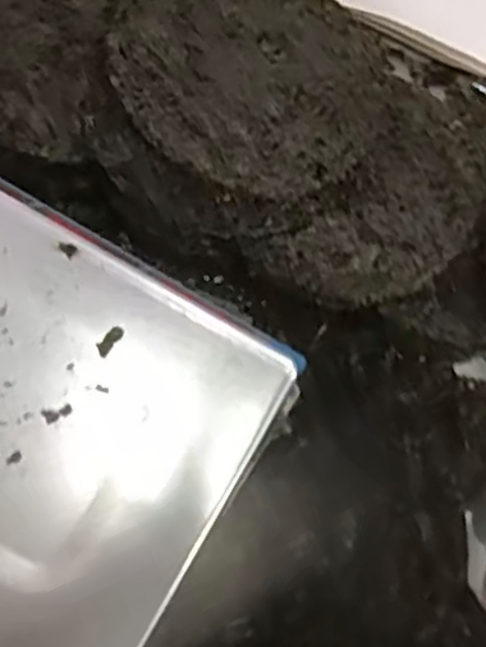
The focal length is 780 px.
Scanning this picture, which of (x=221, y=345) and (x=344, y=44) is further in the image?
(x=344, y=44)

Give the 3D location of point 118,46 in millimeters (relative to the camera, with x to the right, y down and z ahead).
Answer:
(-85, -188, 536)

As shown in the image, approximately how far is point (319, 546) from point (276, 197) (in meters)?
0.25

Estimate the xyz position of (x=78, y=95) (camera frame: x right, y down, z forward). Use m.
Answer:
(-0.117, -0.162, 0.558)

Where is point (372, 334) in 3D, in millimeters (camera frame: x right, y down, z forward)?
(103, 9, 619)

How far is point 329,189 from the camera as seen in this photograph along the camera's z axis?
1.893ft

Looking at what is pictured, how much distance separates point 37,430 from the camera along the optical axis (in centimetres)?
42.6

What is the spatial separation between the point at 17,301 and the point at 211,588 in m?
0.25

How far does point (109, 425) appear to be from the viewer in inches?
16.89

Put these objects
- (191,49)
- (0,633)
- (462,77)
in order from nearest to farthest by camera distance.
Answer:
1. (0,633)
2. (191,49)
3. (462,77)

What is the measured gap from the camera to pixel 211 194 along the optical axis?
54.9 cm

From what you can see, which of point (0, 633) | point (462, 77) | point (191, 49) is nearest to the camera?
point (0, 633)

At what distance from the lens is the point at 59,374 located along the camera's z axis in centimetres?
43.1

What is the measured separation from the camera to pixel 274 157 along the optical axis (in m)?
0.55

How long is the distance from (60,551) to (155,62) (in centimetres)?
33.0

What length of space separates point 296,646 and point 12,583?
0.721 ft

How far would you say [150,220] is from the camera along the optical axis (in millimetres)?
575

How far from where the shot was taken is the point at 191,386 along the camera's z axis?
43.4cm

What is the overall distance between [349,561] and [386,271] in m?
0.21

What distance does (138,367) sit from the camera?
17.07 inches

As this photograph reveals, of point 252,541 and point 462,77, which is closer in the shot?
point 252,541

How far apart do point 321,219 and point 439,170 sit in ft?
0.32

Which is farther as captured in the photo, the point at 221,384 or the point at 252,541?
the point at 252,541
